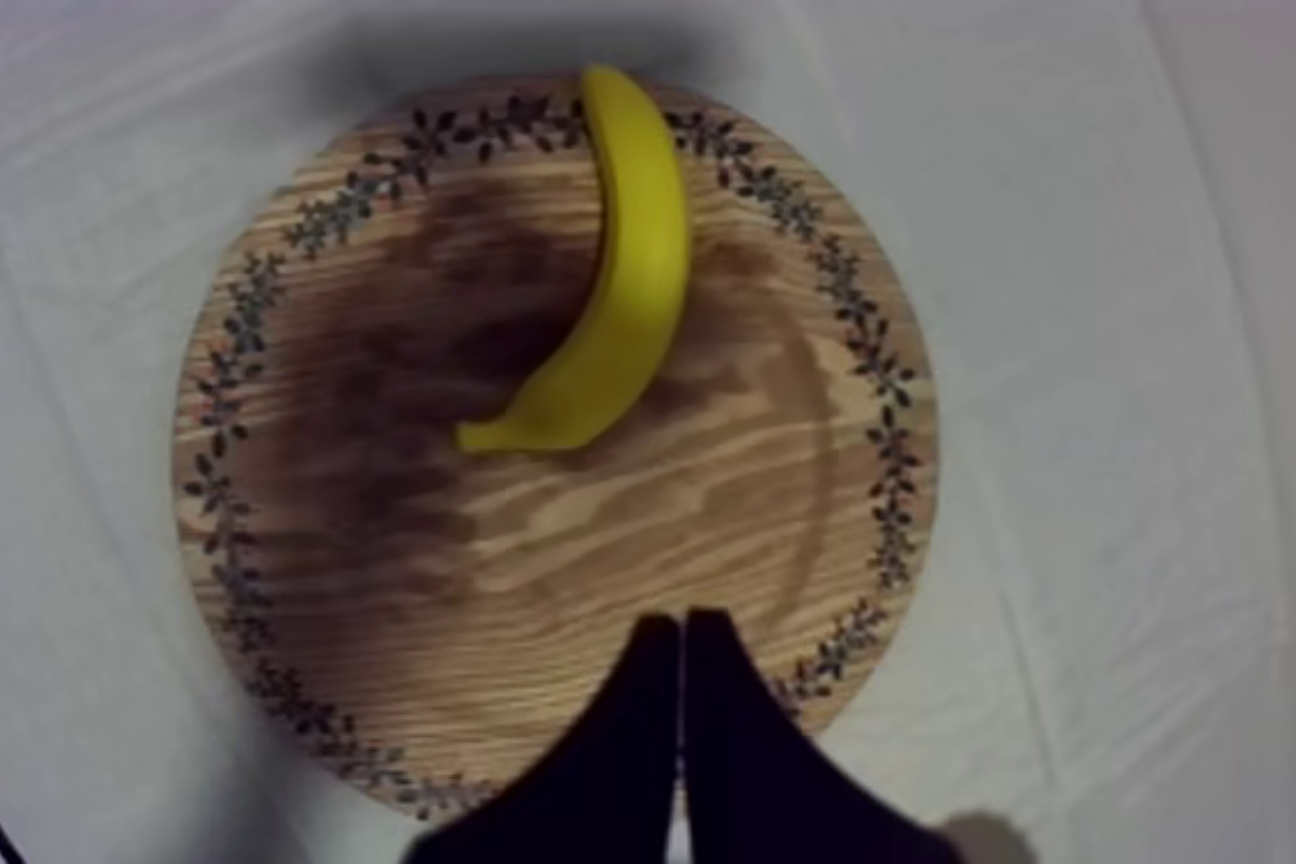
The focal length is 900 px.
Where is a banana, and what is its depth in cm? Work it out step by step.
Position in the image: (587, 384)
Opposite edges: (541, 449), (660, 113)
Size in pixels = sqrt((660 - 541)^2 + (449 - 113)^2) = 356 px
Physical size ≈ 12.8 cm
Distance from the camera = focal length * physical size / size in pixels = 900 * 12.8 / 356 = 32.4 cm
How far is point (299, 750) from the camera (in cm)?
32.0
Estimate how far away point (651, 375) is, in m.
0.321
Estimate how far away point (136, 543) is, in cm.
29.3
